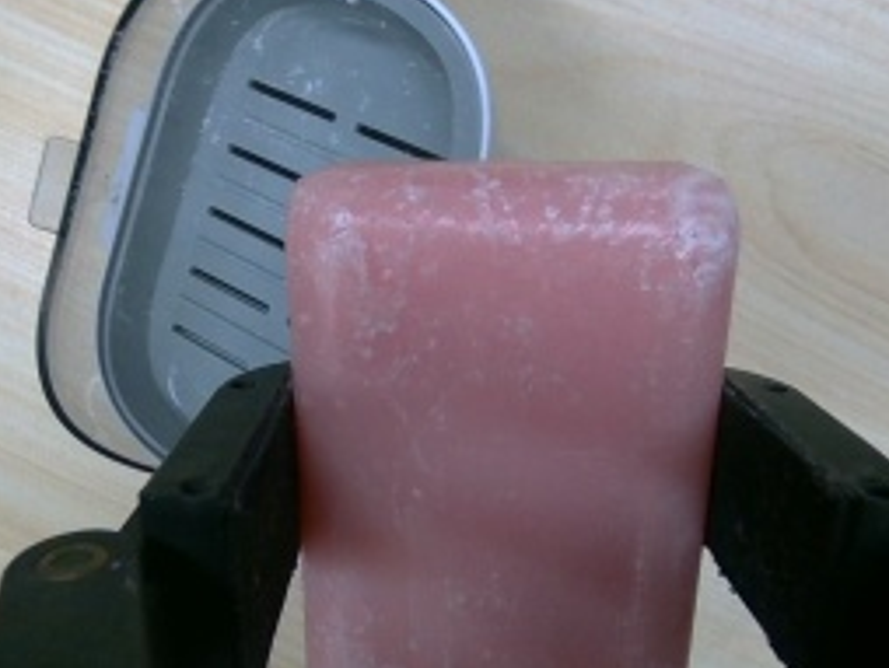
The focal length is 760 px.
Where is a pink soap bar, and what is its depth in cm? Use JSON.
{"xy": [512, 288], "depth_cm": 7.8}
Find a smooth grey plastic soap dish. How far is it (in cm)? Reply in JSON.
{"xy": [292, 68], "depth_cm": 18.0}
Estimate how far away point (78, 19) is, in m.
0.213
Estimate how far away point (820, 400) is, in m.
0.214
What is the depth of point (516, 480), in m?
0.084
